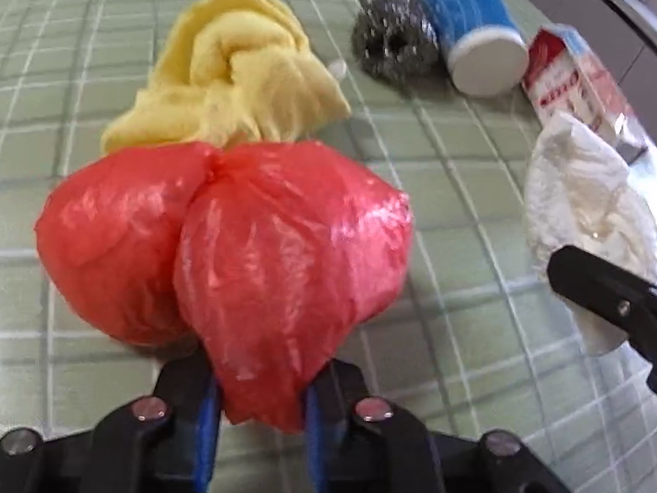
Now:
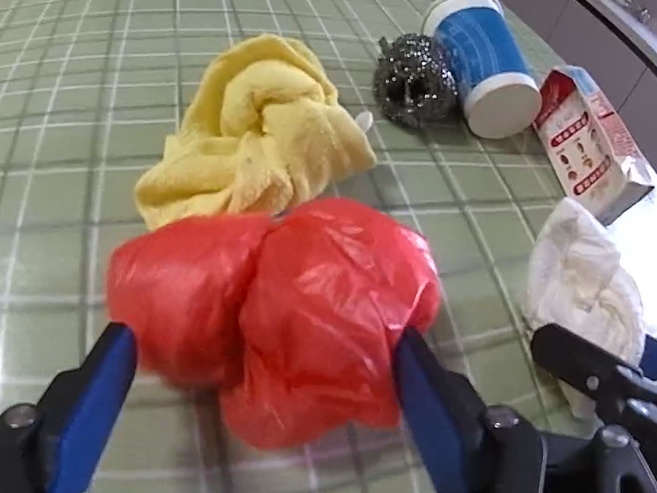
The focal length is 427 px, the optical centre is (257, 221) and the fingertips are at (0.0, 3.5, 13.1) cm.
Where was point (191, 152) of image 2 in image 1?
[158, 102]
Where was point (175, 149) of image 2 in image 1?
[143, 101]
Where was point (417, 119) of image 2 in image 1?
[398, 73]
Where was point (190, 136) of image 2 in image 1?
[159, 88]
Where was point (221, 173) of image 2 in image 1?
[186, 121]
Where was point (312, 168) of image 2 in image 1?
[281, 115]
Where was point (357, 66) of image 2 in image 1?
[339, 24]
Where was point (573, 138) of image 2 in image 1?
[563, 97]
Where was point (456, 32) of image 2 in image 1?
out of view
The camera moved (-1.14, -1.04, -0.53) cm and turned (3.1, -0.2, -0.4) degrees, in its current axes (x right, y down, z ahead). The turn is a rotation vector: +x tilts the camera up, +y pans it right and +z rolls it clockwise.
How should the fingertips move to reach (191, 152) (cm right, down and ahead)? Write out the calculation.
In image 1: (158, 102)
Lens distortion: too large to triangulate
Estimated depth: about 17.1 cm
Right of the camera = (x - centre x) * depth / focal length = (191 - 257) * 17.1 / 427 = -2.6 cm
Down from the camera = (y - centre y) * depth / focal length = (152 - 221) * 17.1 / 427 = -2.8 cm
From the fingertips = (right, down, depth) - fingertips = (-2.6, -2.8, 17.1) - (0.0, 3.5, 13.1) = (-2.6, -6.3, 4.0) cm
Between the fingers? no
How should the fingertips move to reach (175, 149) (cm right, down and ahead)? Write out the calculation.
In image 1: (143, 101)
Lens distortion: too large to triangulate
Estimated depth: about 17.8 cm
Right of the camera = (x - centre x) * depth / focal length = (175 - 257) * 17.8 / 427 = -3.4 cm
Down from the camera = (y - centre y) * depth / focal length = (149 - 221) * 17.8 / 427 = -3.0 cm
From the fingertips = (right, down, depth) - fingertips = (-3.4, -3.0, 17.8) - (0.0, 3.5, 13.1) = (-3.4, -6.5, 4.7) cm
Between the fingers? no
